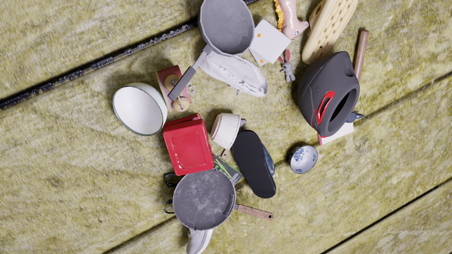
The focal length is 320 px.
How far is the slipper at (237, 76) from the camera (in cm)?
95.6
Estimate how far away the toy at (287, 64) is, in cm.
102.4
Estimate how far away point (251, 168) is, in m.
1.06
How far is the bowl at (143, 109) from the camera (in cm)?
88.2
